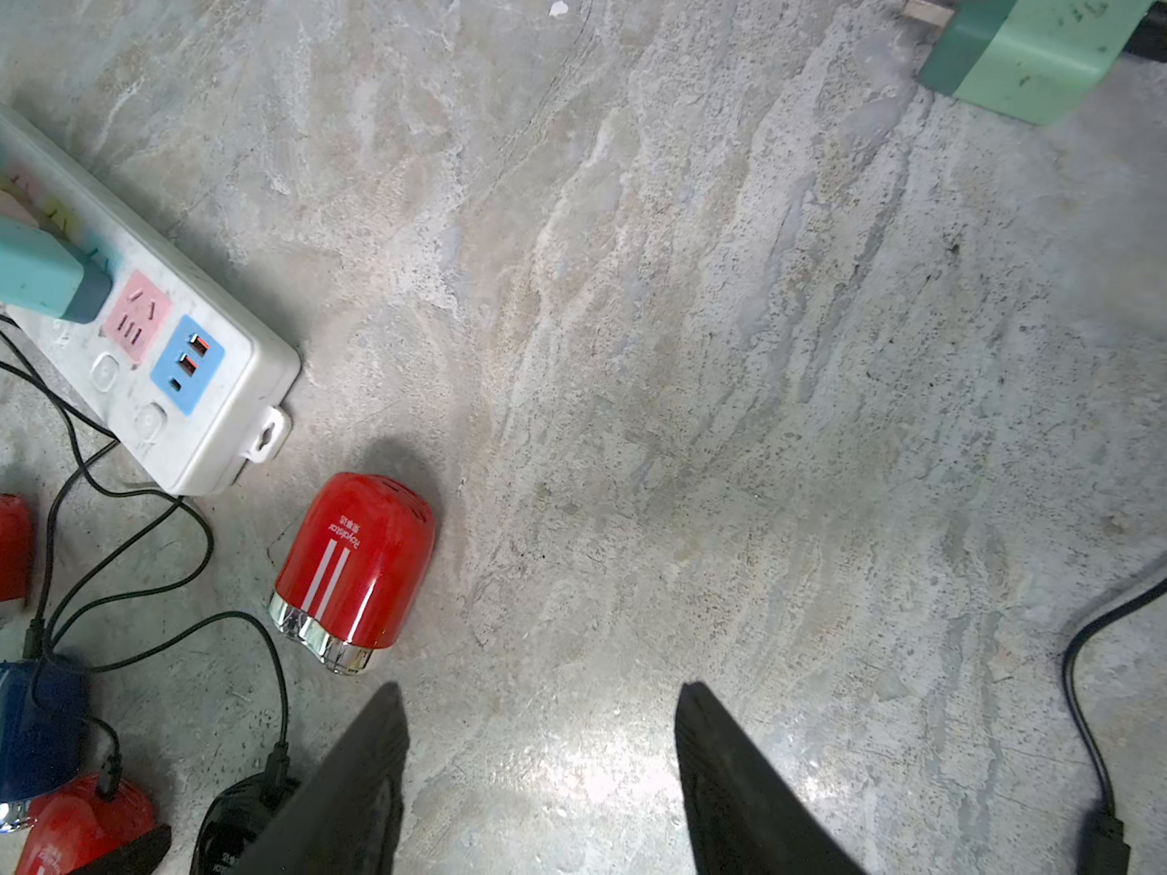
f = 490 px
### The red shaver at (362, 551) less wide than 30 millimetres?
no

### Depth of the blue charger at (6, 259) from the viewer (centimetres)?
20.6 centimetres

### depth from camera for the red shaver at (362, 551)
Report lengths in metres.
0.189 metres

